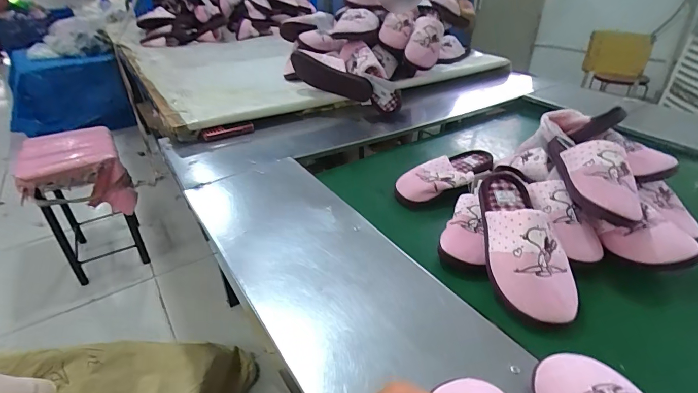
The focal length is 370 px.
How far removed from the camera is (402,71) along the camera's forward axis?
118.0cm

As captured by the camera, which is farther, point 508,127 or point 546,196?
point 508,127

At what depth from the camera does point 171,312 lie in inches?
55.33

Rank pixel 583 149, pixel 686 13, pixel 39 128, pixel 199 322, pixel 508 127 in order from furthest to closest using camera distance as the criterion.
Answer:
pixel 39 128 > pixel 686 13 > pixel 199 322 > pixel 508 127 > pixel 583 149

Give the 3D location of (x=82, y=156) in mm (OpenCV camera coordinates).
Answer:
(-932, -139, 1307)

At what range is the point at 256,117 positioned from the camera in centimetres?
100.5

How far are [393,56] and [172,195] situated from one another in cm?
142.1

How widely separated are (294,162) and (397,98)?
1.310ft

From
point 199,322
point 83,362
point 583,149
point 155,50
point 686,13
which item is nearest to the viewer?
point 583,149

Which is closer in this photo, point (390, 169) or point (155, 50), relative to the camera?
point (390, 169)

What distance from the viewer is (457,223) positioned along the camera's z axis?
0.613 meters

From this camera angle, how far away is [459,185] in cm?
74.6

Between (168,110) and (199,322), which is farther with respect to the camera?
(199,322)

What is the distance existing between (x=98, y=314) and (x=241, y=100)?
1.016 m

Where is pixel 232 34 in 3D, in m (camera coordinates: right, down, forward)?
(-0.605, -0.839, 1.938)

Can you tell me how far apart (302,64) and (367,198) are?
0.531 m

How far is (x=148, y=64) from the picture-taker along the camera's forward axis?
1.501 meters

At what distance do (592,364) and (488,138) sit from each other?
75.4 cm

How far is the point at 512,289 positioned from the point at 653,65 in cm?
211.1

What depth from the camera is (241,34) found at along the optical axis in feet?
6.309

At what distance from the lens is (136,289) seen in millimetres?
1482

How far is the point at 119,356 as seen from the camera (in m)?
0.868

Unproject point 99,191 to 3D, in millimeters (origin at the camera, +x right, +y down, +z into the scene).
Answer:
(-909, -18, 1357)
